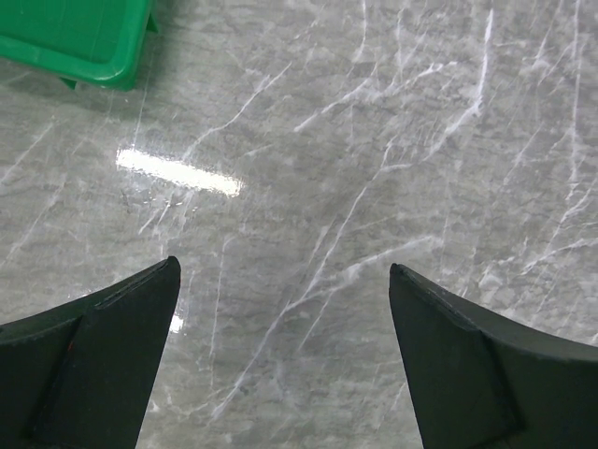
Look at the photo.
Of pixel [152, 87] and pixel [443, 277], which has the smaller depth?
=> pixel [152, 87]
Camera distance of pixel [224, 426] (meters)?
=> 0.299 m
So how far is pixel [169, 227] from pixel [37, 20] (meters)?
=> 0.177 m
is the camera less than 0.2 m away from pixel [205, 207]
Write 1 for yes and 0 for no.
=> 0
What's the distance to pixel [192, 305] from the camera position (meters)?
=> 0.293 m
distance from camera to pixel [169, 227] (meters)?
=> 0.289 m
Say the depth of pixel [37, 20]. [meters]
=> 0.264 m
